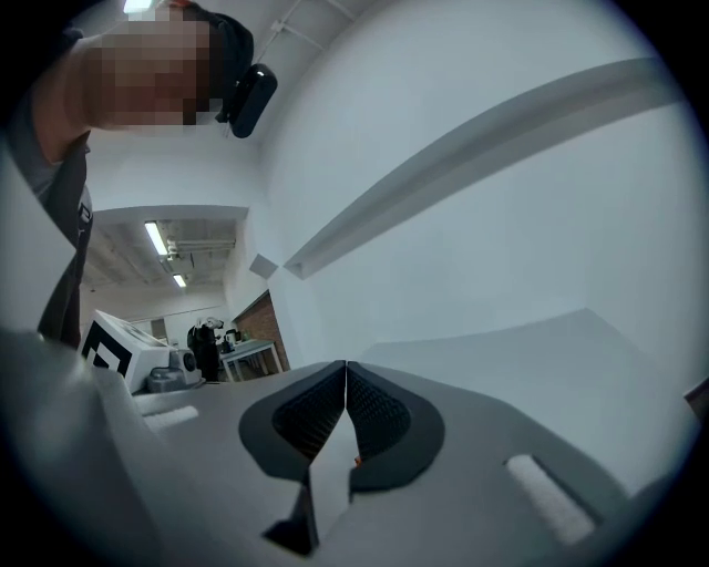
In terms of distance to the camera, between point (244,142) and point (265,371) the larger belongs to point (265,371).
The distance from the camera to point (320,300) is 1.39 metres.
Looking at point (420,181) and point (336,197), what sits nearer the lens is point (420,181).
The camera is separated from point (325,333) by 1.41 metres.
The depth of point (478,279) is 0.60 metres.
